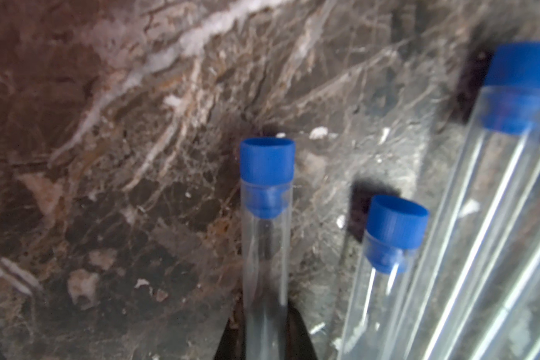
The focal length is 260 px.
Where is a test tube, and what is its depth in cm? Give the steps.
Location: (269, 212)
Endpoints: (243, 275), (287, 275)
Size in pixels = 287 - 243 = 44 px
Actual size ≈ 1.5 cm
Distance = focal length * actual size / size in pixels = 260 * 1.5 / 44 = 8.9 cm
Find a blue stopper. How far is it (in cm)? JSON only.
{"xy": [534, 66], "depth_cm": 6.2}
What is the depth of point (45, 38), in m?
0.076
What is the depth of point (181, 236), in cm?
9.1
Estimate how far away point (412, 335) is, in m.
0.097
